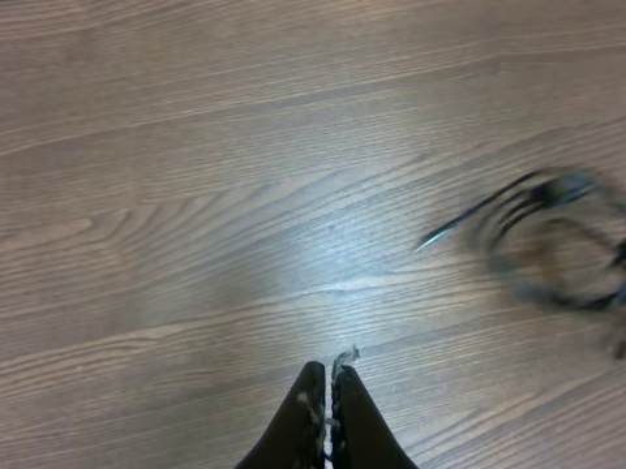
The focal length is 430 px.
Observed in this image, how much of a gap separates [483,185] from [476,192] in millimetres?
11

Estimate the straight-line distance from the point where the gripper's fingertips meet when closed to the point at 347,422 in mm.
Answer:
29

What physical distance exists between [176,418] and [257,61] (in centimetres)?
38.8

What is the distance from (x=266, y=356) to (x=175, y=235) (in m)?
0.157

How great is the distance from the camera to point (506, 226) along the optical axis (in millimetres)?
469

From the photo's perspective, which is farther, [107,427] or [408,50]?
[408,50]

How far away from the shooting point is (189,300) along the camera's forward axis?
1.441 ft

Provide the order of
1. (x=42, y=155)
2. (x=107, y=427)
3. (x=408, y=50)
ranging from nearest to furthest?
1. (x=107, y=427)
2. (x=42, y=155)
3. (x=408, y=50)

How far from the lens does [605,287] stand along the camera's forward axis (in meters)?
0.465

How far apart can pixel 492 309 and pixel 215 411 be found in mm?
309

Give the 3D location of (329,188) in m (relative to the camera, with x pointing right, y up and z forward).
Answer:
(0.018, 0.051, 0.464)

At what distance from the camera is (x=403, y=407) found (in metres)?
0.435

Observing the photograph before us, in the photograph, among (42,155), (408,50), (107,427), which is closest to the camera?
(107,427)

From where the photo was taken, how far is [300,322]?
0.442m

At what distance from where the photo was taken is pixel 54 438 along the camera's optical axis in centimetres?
41.4

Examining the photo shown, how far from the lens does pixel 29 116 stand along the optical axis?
45.8 centimetres

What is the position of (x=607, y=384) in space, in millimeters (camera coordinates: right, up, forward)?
(327, -168, 450)

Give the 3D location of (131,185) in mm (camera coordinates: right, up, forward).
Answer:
(-190, 51, 453)

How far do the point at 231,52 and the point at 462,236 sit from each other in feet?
1.086

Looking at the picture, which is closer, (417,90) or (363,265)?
(363,265)

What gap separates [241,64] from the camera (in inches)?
18.87

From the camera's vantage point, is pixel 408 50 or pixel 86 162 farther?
pixel 408 50

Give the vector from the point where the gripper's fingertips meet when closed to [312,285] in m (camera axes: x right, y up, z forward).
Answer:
(-0.004, -0.020, 0.353)

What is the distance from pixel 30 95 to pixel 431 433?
0.551 m

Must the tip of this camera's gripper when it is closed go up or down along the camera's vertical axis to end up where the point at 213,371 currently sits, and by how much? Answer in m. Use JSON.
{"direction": "down", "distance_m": 0.104}

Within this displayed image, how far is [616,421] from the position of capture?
44.5 cm

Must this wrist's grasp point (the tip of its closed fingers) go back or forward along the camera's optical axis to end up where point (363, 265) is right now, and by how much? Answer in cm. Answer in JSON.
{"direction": "forward", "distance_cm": 35.9}
